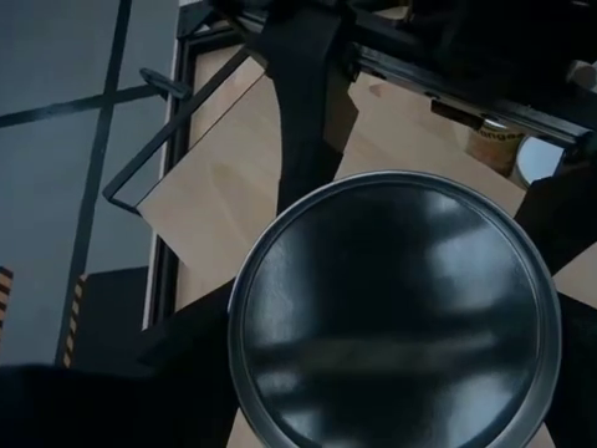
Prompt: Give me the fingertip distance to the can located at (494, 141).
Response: approx 0.288 m

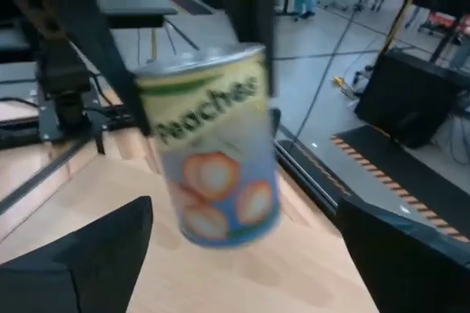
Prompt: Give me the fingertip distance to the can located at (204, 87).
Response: approx 0.050 m

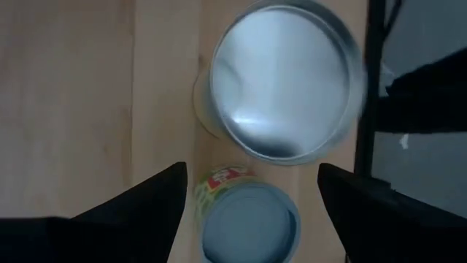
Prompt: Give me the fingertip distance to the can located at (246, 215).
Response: approx 0.038 m

